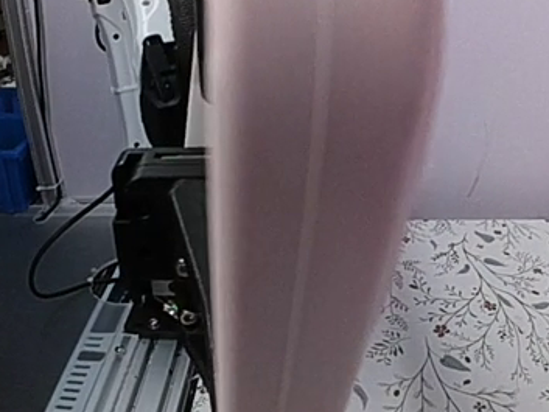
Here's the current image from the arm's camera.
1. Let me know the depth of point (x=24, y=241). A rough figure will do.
~72 centimeters
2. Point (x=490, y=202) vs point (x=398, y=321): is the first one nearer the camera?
nope
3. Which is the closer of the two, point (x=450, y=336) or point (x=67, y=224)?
point (x=450, y=336)
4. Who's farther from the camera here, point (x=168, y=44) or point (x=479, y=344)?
point (x=479, y=344)
